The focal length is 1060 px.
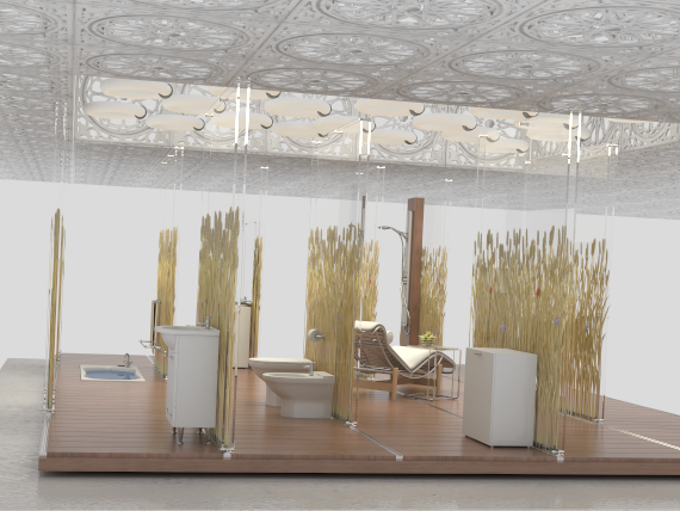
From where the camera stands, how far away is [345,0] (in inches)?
233

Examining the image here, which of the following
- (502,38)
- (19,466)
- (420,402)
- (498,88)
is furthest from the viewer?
(420,402)

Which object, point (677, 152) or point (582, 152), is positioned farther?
point (677, 152)

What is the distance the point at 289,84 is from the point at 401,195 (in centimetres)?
1127

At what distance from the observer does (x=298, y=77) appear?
8.25m

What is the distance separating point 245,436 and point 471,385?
1890mm

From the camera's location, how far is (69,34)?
7004 mm

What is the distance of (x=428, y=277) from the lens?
48.0 feet

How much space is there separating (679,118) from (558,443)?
336cm

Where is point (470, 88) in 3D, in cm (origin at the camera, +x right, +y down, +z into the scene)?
(104, -133, 856)

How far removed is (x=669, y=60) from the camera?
7.16 m

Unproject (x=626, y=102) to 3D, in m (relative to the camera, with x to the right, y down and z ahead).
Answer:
(2.34, -1.25, 8.82)

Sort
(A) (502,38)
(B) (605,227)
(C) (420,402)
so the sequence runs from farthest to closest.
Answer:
(C) (420,402) → (B) (605,227) → (A) (502,38)

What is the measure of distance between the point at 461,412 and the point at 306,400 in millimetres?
1760

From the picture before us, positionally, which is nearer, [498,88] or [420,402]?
[498,88]

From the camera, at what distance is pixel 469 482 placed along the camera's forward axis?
24.8 ft

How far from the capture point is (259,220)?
1348cm

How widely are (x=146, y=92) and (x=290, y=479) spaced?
509 centimetres

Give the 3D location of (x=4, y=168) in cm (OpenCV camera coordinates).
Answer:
(-565, -146, 1762)

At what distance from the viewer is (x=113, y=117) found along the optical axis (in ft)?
41.0

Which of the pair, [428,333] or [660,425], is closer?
[660,425]

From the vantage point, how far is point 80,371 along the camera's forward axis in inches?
482

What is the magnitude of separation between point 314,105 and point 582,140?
3.49 meters
